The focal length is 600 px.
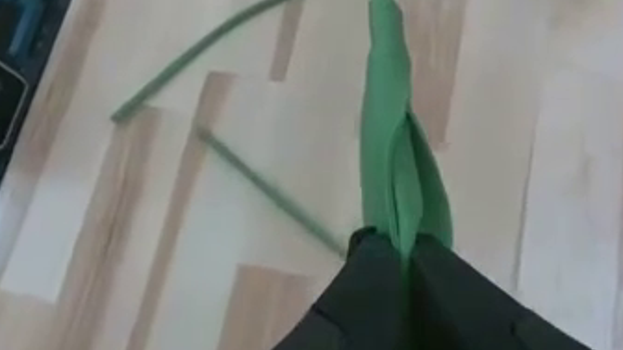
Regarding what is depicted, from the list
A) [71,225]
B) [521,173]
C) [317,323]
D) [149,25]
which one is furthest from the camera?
[149,25]

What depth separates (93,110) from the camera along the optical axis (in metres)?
0.34

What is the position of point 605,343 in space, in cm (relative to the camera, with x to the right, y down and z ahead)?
(13.1, 7.5, 26.4)

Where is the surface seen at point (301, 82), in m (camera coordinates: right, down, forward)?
(-0.005, -0.050, 0.324)

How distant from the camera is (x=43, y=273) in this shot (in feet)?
1.03

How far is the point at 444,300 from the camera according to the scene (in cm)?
7.7

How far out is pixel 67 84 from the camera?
0.35 m

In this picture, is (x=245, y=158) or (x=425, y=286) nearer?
(x=425, y=286)

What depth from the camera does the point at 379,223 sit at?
106 mm

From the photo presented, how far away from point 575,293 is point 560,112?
3.56 inches

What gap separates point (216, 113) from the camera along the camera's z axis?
1.071 feet

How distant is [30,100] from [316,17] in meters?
0.17

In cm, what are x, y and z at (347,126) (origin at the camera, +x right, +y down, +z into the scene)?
(1.9, -2.5, 31.2)

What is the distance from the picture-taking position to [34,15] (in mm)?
358

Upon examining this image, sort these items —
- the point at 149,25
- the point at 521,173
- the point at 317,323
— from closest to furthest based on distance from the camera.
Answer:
1. the point at 317,323
2. the point at 521,173
3. the point at 149,25

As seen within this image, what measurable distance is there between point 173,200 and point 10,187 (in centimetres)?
9.3

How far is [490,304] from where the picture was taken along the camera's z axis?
0.248 ft

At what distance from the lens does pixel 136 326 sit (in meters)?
0.30

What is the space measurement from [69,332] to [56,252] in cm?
4.2

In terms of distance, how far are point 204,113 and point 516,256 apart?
176 mm

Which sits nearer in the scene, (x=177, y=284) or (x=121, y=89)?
(x=177, y=284)

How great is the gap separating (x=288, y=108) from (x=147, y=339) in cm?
13.5
